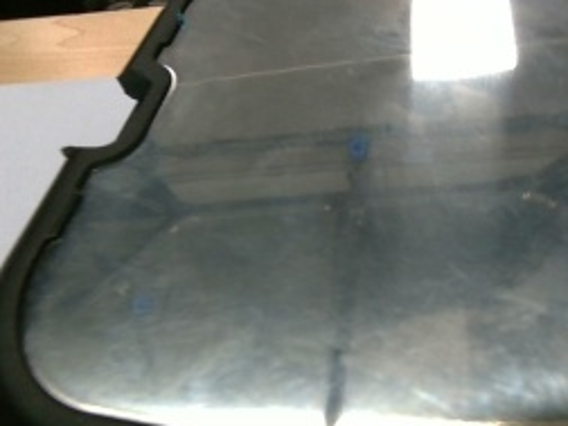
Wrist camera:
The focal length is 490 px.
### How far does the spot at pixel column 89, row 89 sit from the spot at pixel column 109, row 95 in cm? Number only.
1.1

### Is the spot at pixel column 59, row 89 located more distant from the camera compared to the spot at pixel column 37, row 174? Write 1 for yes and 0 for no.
1

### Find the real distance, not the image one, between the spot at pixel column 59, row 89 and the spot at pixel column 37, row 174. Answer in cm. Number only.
5.0

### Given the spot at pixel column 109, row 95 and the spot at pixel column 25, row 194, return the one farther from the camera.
spot at pixel column 109, row 95

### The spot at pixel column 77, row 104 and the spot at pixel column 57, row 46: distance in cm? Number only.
8.7

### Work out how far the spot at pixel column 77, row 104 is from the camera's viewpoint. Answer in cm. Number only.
21.7

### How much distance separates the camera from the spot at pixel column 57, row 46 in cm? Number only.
28.1

